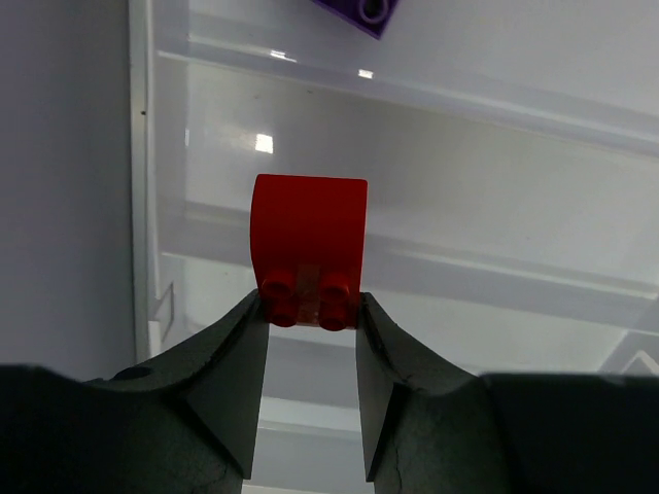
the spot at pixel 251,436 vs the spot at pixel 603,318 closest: The spot at pixel 251,436.
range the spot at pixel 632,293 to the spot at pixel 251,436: 22.0 cm.
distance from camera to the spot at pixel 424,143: 17.8 cm.
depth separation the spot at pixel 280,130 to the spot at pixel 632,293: 4.5 cm.
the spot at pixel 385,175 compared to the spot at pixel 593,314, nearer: The spot at pixel 385,175.
